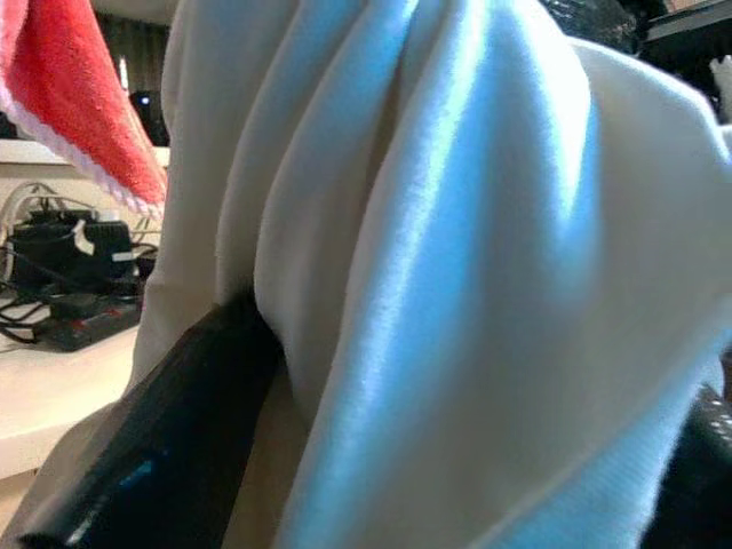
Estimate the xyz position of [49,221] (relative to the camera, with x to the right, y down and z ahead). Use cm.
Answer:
(-49.7, -8.5, 70.9)

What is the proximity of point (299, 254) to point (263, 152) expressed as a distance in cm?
2.0

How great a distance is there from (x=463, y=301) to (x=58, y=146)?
0.335m

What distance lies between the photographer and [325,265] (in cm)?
7.1

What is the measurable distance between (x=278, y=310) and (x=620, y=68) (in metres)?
0.064

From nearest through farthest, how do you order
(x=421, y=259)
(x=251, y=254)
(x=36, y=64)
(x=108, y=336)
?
1. (x=421, y=259)
2. (x=251, y=254)
3. (x=36, y=64)
4. (x=108, y=336)

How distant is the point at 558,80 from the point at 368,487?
2.37 inches

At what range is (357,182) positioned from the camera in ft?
0.223

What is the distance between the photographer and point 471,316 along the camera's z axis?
0.208 ft

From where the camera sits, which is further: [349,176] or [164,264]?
[164,264]

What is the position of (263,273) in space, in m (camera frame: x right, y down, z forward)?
(-0.018, 0.000, 0.077)

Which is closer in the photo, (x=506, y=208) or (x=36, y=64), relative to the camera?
(x=506, y=208)

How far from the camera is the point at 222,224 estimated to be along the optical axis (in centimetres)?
8.3

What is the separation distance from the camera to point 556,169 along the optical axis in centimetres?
6.0

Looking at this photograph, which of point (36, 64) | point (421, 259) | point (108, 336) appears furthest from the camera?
point (108, 336)

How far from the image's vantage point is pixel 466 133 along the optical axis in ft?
0.204

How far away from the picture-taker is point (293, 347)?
75mm

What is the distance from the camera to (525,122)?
61 millimetres

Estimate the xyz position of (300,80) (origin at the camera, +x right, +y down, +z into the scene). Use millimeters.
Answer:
(-11, -31, 73)

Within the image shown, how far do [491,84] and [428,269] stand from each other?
27mm

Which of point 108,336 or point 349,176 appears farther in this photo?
point 108,336

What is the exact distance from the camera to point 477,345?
6.4cm
